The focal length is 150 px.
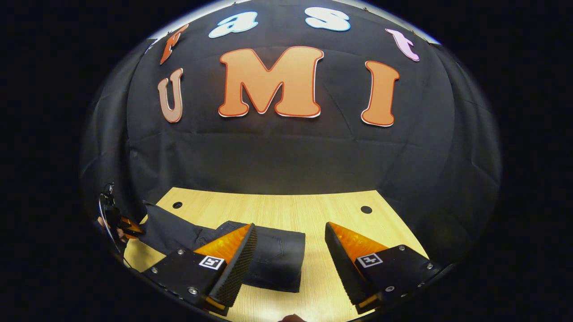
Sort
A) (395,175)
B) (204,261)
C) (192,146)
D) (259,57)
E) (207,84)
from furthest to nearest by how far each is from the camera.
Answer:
(395,175), (192,146), (207,84), (259,57), (204,261)

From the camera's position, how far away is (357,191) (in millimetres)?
677

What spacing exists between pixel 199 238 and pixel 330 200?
56.7cm

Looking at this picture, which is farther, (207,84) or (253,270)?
(207,84)

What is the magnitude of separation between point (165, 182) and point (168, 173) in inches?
3.70

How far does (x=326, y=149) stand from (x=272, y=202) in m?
0.346

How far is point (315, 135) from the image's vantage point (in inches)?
20.15

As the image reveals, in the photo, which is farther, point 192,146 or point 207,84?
point 192,146

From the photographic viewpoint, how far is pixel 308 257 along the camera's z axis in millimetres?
348

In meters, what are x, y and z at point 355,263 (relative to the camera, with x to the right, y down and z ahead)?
(0.046, 0.076, 0.068)

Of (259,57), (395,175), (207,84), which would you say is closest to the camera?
(259,57)

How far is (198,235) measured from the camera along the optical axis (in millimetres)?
364

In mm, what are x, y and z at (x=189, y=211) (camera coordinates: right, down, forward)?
(-431, 231, 495)

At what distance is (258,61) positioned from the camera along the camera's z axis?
1.179ft

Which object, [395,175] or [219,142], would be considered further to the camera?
[395,175]

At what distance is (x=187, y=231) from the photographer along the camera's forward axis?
36.1cm

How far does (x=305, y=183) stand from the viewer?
638 millimetres

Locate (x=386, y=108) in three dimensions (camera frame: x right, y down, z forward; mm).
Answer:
(387, -251, 425)

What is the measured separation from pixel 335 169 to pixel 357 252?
0.539 metres

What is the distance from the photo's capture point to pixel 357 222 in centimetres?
48.1

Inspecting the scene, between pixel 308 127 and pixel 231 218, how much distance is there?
48.7cm

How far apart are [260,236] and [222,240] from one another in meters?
0.354

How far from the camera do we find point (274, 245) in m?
0.371
